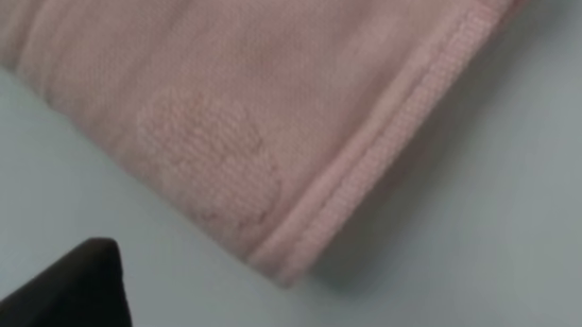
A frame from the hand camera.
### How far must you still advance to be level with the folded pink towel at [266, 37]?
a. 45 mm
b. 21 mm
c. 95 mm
a

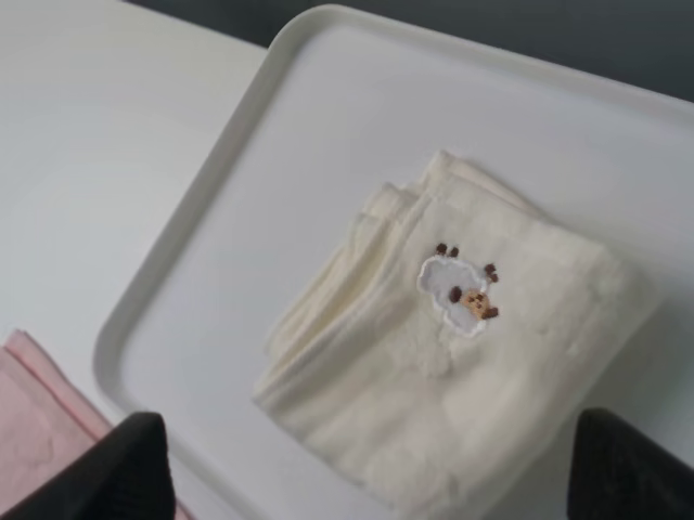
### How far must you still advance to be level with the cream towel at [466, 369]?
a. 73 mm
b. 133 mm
b

